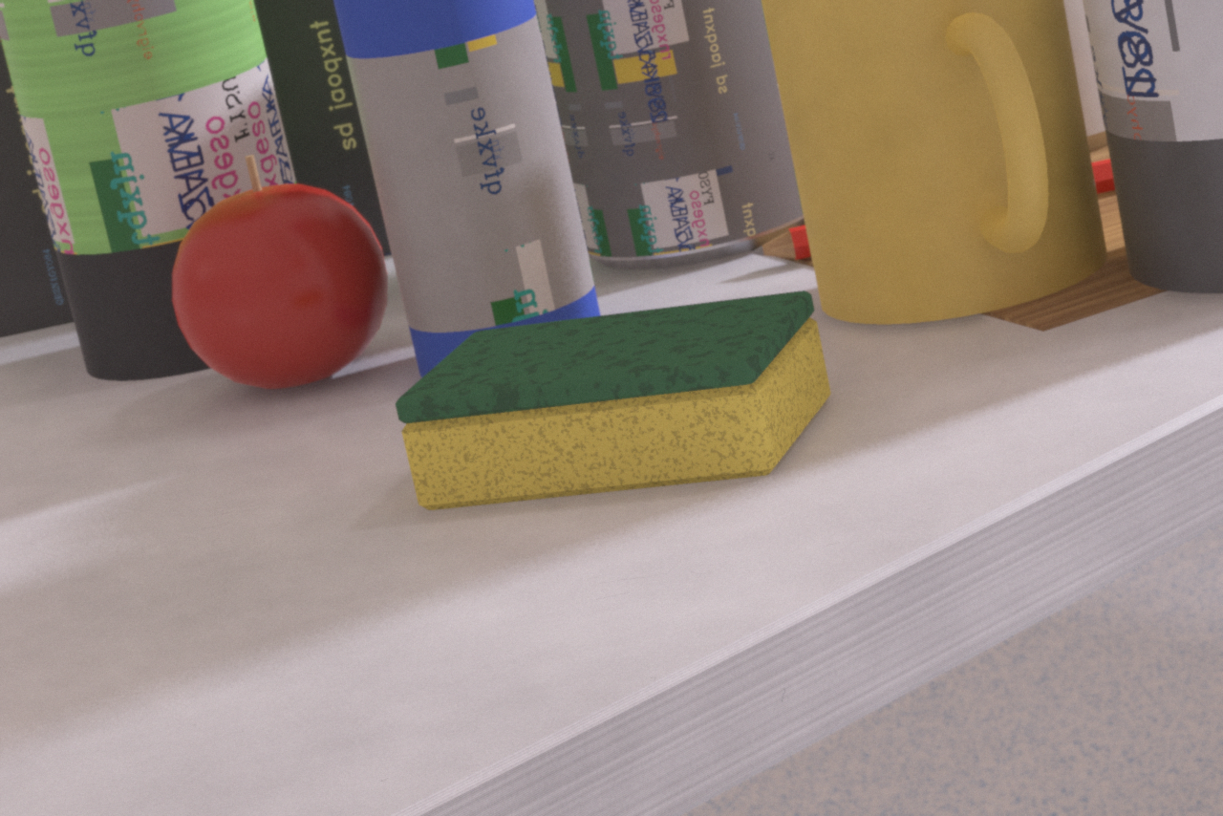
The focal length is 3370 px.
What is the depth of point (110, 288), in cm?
100.6
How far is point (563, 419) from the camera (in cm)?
79.5
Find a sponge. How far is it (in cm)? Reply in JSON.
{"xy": [615, 402], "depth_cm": 79.1}
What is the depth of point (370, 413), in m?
0.918
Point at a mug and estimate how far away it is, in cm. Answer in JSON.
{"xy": [936, 153], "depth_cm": 87.1}
